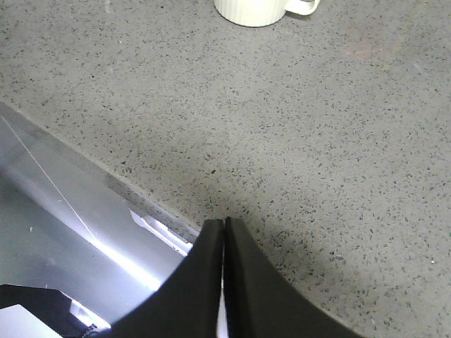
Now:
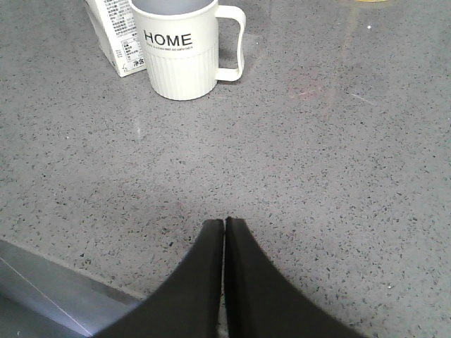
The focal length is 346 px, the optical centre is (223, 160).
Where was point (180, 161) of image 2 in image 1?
[233, 91]
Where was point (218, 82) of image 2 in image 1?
[286, 13]
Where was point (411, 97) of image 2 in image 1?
out of view
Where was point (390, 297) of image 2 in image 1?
[431, 271]
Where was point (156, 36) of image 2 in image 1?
out of view
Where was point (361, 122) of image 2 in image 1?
[435, 90]
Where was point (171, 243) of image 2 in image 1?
[213, 171]
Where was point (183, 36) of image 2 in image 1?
out of view
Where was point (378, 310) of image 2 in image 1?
[416, 281]
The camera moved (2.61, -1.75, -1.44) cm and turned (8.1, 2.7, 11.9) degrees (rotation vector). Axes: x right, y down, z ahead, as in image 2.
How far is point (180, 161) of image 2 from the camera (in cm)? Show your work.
Same point in image 1: (233, 91)
Lens distortion: small
With the camera's turn undone = (233, 91) rotated by (-8.1, -2.7, -11.9) degrees = (208, 142)
Shift in x = 208 - 180 = 28 px
Pixels from centre = 208 - 223 = -15 px
Depth = (focal length * move right - pixels from centre * move ahead) / shift = (346 * 2.61 - (-15) * (-1.44)) / 28 = (903.06 - 21.6) / 28 = 881.46 / 28 = 31.5 cm
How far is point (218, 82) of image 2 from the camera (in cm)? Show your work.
Same point in image 1: (286, 13)
Lens distortion: small
With the camera's turn undone = (286, 13) rotated by (-8.1, -2.7, -11.9) degrees = (242, 61)
Shift in x = 242 - 218 = 24 px
Pixels from centre = 242 - 223 = 19 px
Depth = (focal length * move right - pixels from centre * move ahead) / shift = (346 * 2.61 - 19 * (-1.44)) / 24 = (903.06 - (-27.36)) / 24 = 930.42 / 24 = 38.8 cm
